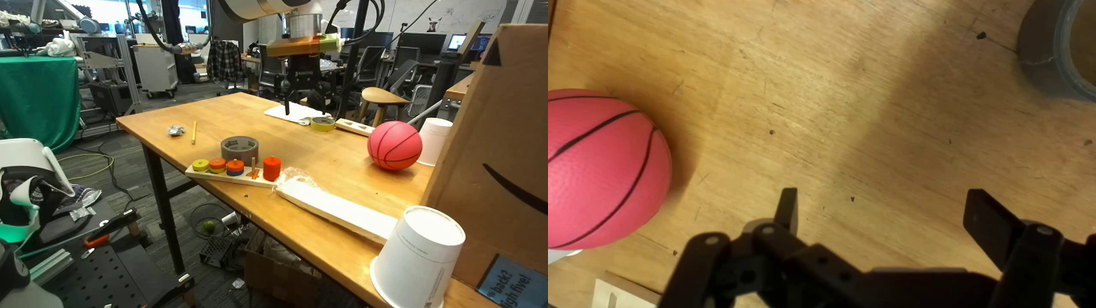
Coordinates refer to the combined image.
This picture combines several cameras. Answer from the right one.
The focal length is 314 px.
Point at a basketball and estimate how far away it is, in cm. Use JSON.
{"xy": [603, 171], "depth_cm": 20.0}
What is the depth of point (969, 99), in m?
0.24
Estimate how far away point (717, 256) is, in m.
0.10
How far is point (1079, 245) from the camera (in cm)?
11.7
